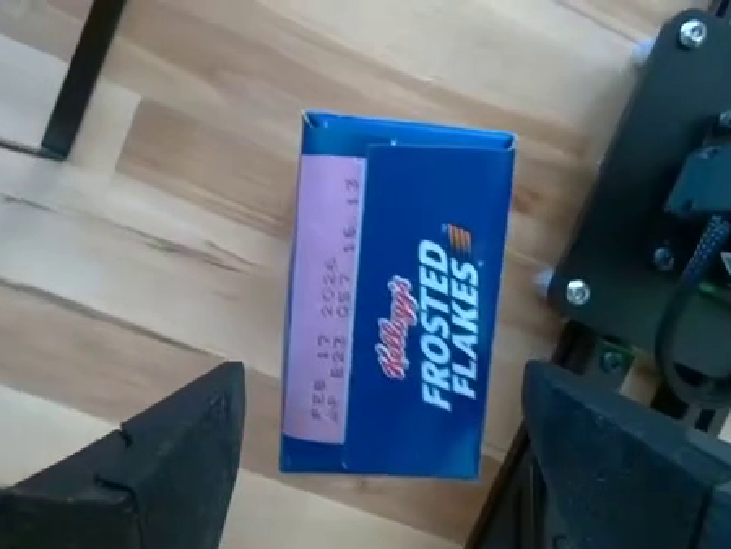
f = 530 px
Along its longest axis, the blue cereal box at 402,358 measures 66 millimeters.
